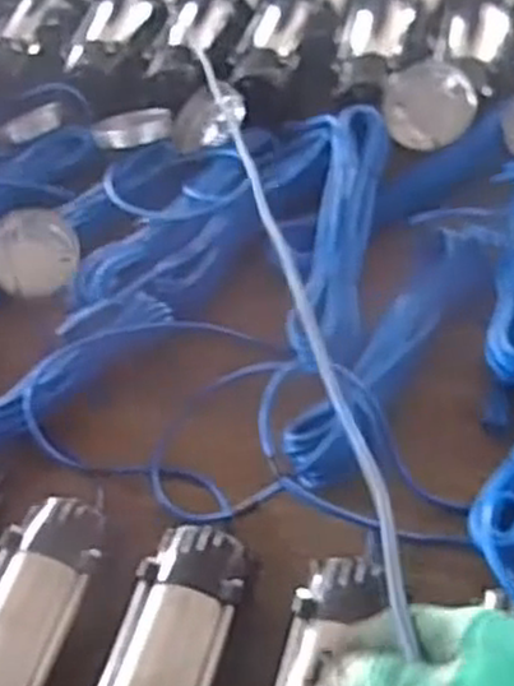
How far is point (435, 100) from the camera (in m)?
1.120
